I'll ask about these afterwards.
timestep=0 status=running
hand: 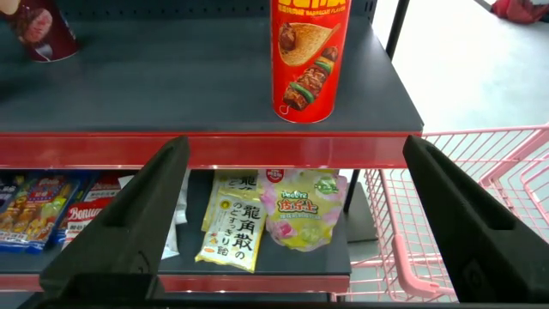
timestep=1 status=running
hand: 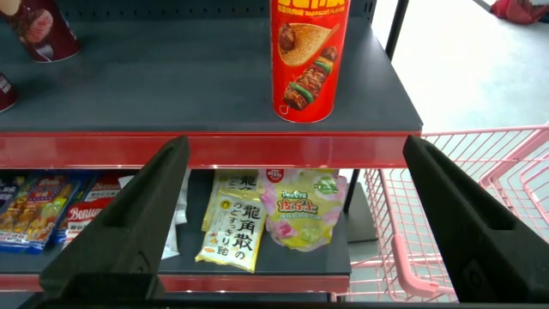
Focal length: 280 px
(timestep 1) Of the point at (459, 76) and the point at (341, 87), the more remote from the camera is the point at (459, 76).
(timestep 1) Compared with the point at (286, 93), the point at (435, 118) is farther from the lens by 146.9 centimetres.
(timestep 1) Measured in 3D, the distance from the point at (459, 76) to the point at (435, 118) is 56.2 centimetres.
